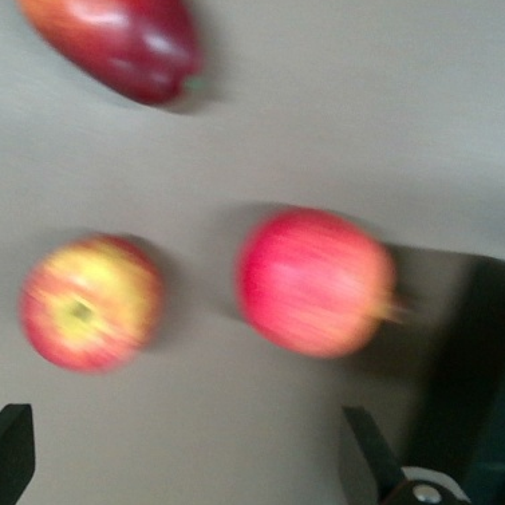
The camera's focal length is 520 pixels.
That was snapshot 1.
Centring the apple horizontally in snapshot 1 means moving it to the right.
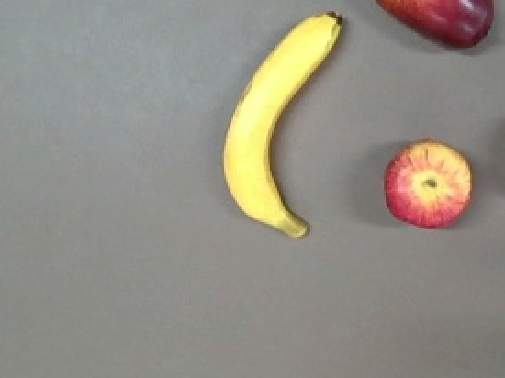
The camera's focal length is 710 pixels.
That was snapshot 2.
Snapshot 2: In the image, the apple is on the right.
